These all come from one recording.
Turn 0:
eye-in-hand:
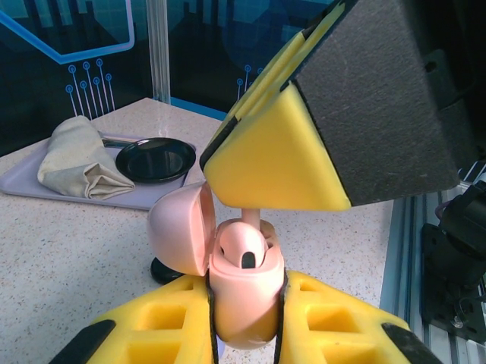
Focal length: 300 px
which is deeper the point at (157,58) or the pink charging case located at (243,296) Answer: The point at (157,58)
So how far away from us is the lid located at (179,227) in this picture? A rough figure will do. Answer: About 72 millimetres
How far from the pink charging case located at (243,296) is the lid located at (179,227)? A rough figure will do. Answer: About 23 millimetres
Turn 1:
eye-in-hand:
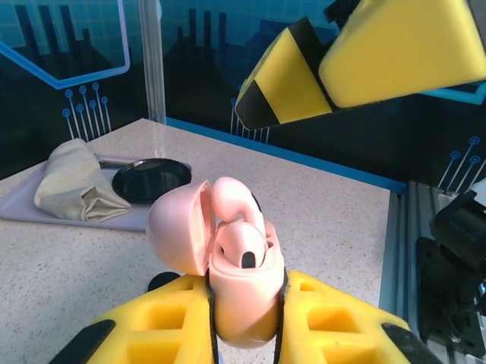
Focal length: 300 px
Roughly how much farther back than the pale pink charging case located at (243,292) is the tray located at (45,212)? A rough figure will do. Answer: About 422 millimetres
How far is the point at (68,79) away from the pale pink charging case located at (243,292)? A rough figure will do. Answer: About 734 millimetres
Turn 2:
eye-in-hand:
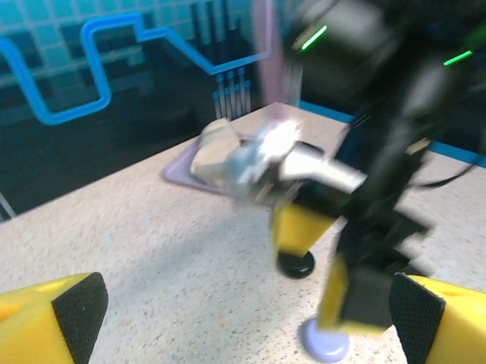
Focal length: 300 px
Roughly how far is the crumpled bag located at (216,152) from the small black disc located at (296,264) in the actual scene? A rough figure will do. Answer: About 311 millimetres
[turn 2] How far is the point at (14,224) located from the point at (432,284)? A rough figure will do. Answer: About 649 millimetres
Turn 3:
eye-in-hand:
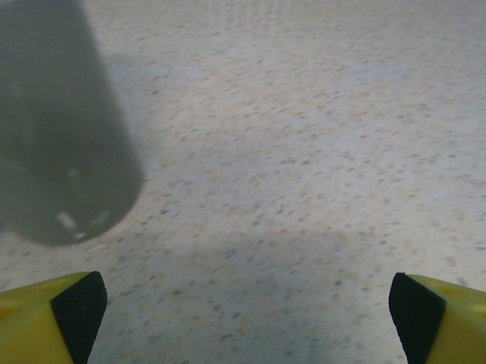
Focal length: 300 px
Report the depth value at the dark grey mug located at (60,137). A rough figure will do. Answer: About 105 millimetres
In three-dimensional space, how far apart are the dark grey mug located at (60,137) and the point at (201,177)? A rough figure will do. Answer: About 90 millimetres
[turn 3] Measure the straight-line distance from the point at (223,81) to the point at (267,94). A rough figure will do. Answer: About 39 millimetres
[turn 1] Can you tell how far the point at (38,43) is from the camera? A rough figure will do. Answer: About 570 millimetres
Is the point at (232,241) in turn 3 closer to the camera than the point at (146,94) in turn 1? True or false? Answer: True
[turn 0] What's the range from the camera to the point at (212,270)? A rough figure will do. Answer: About 74 millimetres
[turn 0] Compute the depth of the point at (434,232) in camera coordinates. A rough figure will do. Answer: About 496 millimetres
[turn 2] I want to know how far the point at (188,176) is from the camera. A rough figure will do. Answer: About 613 millimetres
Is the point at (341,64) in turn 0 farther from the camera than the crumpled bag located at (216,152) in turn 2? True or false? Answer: False
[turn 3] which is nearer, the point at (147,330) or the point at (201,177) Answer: The point at (147,330)
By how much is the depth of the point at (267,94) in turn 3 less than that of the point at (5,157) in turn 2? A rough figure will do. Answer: 268 millimetres
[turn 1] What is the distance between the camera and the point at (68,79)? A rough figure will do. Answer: About 645 millimetres
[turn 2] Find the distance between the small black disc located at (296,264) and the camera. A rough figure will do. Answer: About 405 millimetres
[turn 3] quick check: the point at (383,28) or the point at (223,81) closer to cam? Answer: The point at (223,81)
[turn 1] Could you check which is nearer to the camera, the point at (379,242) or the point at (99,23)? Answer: The point at (379,242)
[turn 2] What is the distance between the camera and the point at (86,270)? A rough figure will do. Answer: About 438 millimetres
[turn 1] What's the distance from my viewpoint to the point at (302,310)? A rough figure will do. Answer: About 70 millimetres
